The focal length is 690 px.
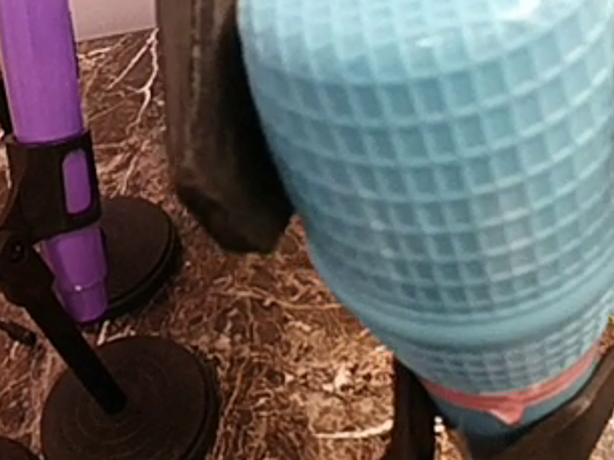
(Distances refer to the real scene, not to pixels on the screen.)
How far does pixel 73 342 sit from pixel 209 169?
292 millimetres

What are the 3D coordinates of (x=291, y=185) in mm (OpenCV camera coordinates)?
(-2, -5, 71)

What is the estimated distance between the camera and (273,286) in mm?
449

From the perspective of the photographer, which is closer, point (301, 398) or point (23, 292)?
point (23, 292)

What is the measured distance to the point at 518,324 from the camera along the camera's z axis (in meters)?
0.07

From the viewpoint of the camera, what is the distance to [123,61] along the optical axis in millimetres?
707

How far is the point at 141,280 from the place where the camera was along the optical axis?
0.45 metres

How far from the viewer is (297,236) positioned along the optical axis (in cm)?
47.5

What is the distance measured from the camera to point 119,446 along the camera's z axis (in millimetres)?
361

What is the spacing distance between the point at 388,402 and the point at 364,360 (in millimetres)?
30

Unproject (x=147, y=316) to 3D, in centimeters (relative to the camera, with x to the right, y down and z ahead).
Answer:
(-10.6, 5.7, 44.9)

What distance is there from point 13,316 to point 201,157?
0.46 metres

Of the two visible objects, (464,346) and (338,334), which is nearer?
(464,346)

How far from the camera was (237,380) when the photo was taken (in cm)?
40.2

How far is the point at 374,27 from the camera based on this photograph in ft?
0.17

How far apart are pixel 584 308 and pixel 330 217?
0.03 metres

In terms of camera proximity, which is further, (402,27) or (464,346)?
(464,346)

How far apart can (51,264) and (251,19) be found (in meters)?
0.28

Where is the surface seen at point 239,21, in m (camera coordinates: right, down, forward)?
(-0.007, -0.021, 0.066)

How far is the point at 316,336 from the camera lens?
0.41 meters

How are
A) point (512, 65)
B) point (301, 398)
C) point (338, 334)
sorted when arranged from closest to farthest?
point (512, 65)
point (301, 398)
point (338, 334)

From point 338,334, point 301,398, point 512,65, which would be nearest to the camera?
point 512,65

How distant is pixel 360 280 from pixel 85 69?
2.327 feet
